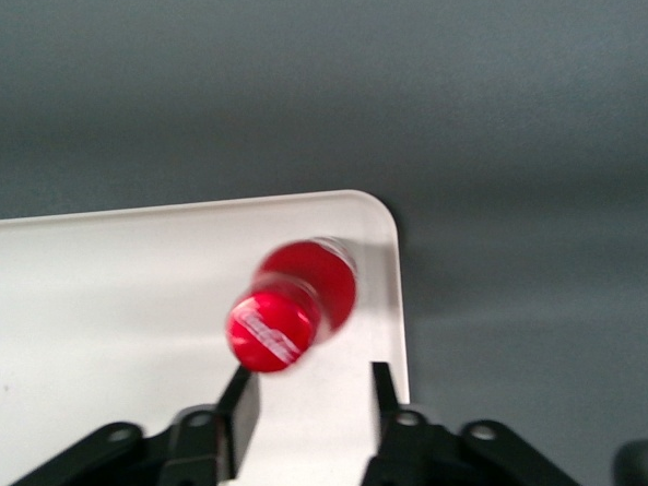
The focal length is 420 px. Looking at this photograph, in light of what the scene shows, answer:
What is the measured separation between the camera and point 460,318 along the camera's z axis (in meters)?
0.301

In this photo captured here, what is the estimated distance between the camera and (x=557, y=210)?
29.6cm

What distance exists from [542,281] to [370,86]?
0.612ft

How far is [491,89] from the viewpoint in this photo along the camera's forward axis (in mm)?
295

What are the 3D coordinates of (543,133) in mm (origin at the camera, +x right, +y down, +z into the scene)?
(157, -78, 295)

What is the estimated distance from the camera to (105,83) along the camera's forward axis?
30.7cm

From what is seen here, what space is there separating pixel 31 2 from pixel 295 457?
0.383 metres

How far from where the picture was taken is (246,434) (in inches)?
5.34

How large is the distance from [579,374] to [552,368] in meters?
0.020

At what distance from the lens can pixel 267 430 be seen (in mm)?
309

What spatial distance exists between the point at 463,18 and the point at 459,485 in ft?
0.993

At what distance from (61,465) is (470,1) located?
0.340m

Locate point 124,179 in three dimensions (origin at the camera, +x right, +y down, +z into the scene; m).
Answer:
(-0.146, -0.046, 0.309)

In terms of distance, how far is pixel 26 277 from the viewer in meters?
0.313

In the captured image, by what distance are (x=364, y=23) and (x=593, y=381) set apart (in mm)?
308

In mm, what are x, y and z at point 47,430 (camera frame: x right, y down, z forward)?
(-205, 140, 316)

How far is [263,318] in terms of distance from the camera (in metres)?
0.145

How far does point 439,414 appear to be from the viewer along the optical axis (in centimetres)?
30.4
